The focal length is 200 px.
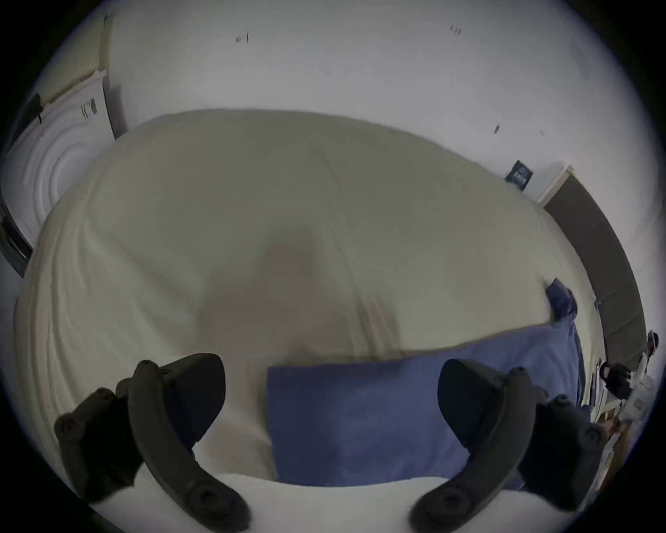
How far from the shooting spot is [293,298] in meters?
0.16

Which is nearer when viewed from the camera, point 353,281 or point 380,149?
point 353,281

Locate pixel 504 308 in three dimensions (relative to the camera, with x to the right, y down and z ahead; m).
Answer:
(0.236, 0.057, 0.199)

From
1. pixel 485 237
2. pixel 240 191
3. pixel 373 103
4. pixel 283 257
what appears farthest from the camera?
pixel 373 103

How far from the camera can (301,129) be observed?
378 mm

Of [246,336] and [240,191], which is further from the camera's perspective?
[240,191]

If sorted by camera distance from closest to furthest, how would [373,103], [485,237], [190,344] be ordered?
[190,344], [485,237], [373,103]

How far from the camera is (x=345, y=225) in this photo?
8.55 inches

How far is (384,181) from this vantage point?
29.3cm

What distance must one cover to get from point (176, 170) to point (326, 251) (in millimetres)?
293

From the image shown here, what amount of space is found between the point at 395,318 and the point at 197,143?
467mm

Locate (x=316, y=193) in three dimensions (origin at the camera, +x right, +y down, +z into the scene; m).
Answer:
(-0.022, -0.096, 0.242)

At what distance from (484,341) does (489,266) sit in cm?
12.5

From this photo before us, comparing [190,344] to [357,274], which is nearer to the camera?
[190,344]

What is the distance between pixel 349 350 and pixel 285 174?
0.24m

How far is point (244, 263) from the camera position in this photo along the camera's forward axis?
16.8cm

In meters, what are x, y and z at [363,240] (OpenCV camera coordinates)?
(0.032, -0.029, 0.210)

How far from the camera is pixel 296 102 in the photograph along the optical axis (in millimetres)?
502

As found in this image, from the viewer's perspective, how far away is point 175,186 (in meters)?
0.21

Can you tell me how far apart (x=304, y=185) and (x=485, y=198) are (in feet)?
1.44

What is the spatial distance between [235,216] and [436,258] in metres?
0.24

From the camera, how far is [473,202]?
0.34m

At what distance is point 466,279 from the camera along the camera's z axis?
0.21 meters
